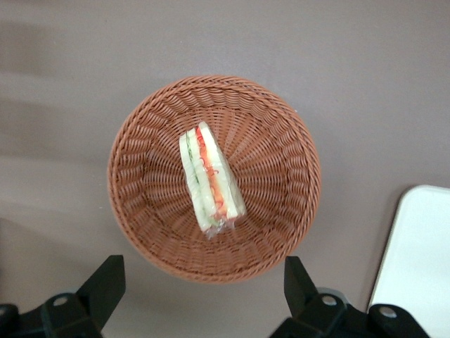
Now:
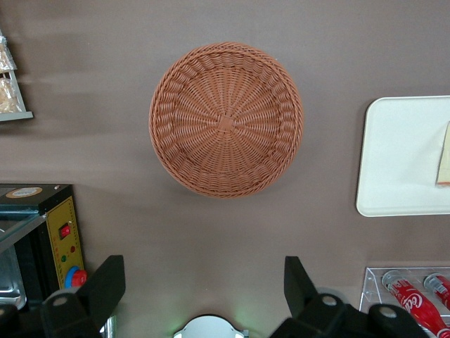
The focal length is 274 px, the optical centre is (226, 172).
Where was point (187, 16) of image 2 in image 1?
[190, 35]
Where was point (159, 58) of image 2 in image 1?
[144, 80]
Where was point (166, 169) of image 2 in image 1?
[121, 228]
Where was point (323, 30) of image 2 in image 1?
[362, 87]
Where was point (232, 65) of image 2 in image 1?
[237, 108]
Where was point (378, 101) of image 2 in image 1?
[417, 189]
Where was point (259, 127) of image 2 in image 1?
[257, 194]
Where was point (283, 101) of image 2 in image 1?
[296, 166]
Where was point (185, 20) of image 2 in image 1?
[188, 38]
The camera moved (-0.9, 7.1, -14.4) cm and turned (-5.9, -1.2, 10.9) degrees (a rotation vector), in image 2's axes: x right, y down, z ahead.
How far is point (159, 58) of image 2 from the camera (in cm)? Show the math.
Same point in image 1: (144, 80)
Lens distortion: small
Corrected for the turn = (144, 80) rotated by (5.9, 1.2, -10.9) degrees = (128, 66)
Shift in x = 128 - 159 = -31 px
Pixels from centre = 128 - 226 = -98 px
Depth = (focal length × move right - pixels from centre × move ahead) / shift = (274 × (-0.9) - (-98) × (-14.4)) / (-31) = (-246.6 - 1411.2) / (-31) = -1657.8 / (-31) = 53.5 cm
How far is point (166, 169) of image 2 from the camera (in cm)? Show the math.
Same point in image 1: (121, 228)
Lens distortion: small
Corrected for the turn = (121, 228) rotated by (5.9, 1.2, -10.9) degrees = (139, 217)
Shift in y = 217 - 169 = 48 px
Pixels from centre = 217 - 172 = 45 px
Depth = (focal length × move down - pixels from centre × move ahead) / shift = (274 × 7.1 - 45 × (-14.4)) / 48 = (1945.4 - (-648)) / 48 = 2593.4 / 48 = 54.0 cm
